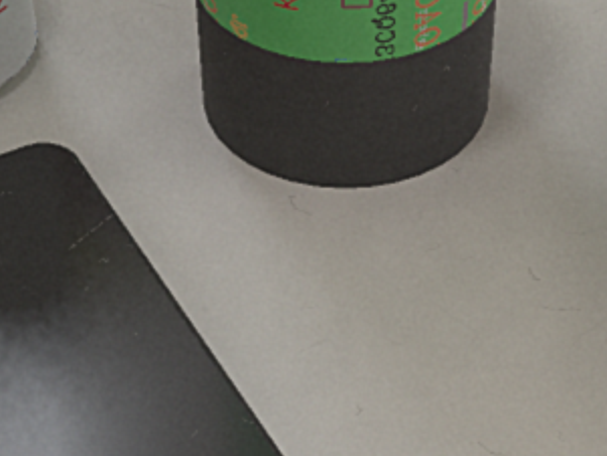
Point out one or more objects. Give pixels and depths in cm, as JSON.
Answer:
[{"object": "phone", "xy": [59, 422], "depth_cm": 35.5}]

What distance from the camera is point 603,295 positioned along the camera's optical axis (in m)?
0.391

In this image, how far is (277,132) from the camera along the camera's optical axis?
1.349 ft

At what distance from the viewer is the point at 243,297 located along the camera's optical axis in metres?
0.392

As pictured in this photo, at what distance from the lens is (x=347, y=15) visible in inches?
15.01

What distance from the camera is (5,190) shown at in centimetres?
40.8

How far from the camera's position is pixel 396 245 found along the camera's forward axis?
0.404 m

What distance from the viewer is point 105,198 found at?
40.7 cm

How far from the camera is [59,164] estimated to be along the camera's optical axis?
0.414m

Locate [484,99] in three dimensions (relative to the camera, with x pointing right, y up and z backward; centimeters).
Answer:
(4.7, 3.3, -43.0)
